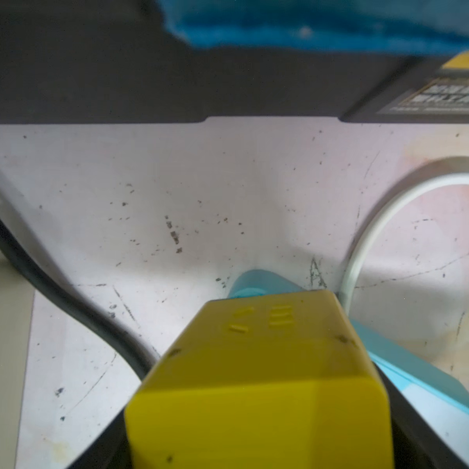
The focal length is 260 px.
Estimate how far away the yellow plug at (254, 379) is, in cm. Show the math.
Real size ≈ 5.3 cm
Edges: (144, 379), (380, 379)
Size in pixels = 380 - 144 = 236 px
Depth = focal length × real size / size in pixels = 260 × 5.3 / 236 = 5.8 cm
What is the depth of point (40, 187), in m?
0.131
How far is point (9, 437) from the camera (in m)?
0.130
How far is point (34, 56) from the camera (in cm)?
6.7
